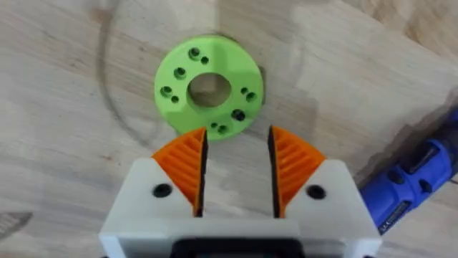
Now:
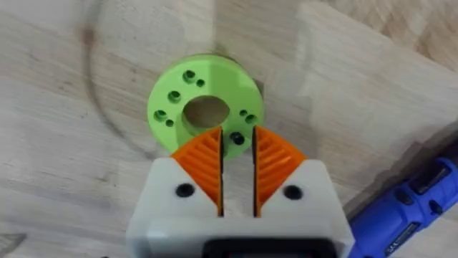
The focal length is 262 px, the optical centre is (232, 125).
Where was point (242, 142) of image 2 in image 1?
[243, 118]
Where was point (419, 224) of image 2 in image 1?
[410, 203]
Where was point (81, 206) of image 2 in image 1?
[87, 184]
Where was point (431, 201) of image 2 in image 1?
[421, 180]
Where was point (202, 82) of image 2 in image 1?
[206, 60]
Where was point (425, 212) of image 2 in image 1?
[415, 190]
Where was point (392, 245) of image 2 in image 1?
[385, 224]
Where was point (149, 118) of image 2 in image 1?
[156, 94]
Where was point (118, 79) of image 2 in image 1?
[127, 57]
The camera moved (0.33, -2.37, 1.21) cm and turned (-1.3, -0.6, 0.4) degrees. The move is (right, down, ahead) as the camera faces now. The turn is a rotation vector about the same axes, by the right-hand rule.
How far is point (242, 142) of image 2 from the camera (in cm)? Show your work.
In image 1: (243, 118)
Lens distortion: small
Without the rotation = (243, 118) rotated by (1.3, 0.6, -0.4) degrees = (246, 112)
Parallax in y = 112 - 142 = -30 px
Pixels from centre = 112 - 125 = -13 px
Depth = (focal length * move down - pixels from centre * move ahead) / parallax = (262 * (-2.37) - (-13) * 1.21) / (-30) = (-620.94 - (-15.73)) / (-30) = -605.21 / (-30) = 20.2 cm
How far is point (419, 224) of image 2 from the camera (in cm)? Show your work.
In image 1: (410, 203)
Lens distortion: small
Without the rotation = (410, 203) rotated by (1.3, 0.6, -0.4) degrees = (413, 196)
Parallax in y = 196 - 224 = -28 px
Pixels from centre = 196 - 125 = 71 px
Depth = (focal length * move down - pixels from centre * move ahead) / parallax = (262 * (-2.37) - 71 * 1.21) / (-28) = (-620.94 - 85.91) / (-28) = -706.85 / (-28) = 25.2 cm
